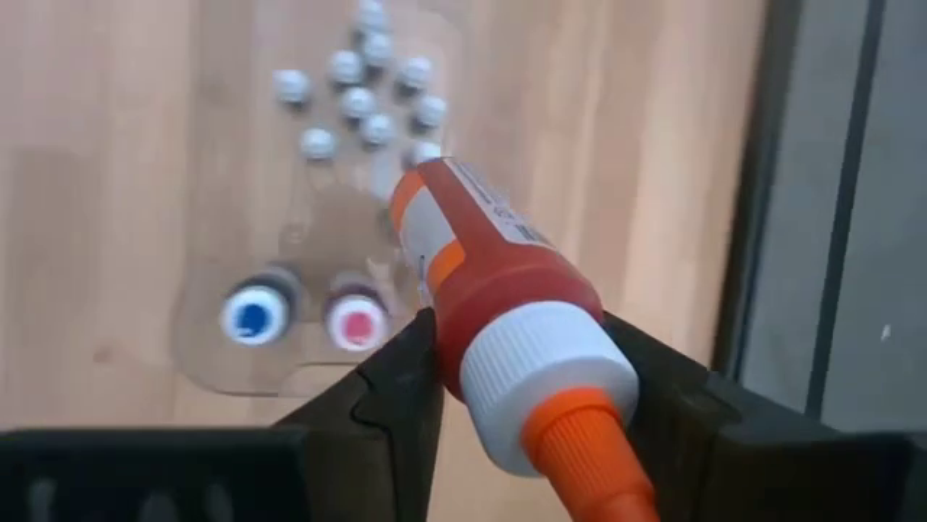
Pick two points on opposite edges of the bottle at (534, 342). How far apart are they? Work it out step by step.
Real size ≈ 3.3 cm
Edges: (447, 385), (601, 311)
Size in the image = √((601 - 447)² + (385 - 311)²) = 171 px
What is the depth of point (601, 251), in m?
0.39
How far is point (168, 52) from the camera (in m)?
0.29
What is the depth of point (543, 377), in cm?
7.3
